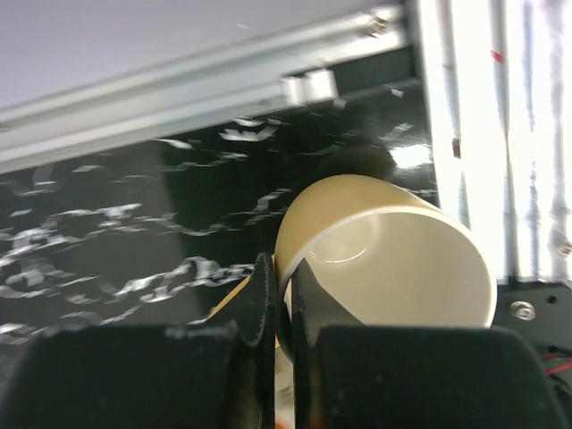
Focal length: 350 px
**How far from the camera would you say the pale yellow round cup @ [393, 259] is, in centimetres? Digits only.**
19.0

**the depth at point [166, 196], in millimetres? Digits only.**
282

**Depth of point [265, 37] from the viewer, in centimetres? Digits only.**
24.3

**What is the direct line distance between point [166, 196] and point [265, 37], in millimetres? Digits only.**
142

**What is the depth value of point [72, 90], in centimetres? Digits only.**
26.9

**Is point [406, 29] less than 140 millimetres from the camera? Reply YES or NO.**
NO

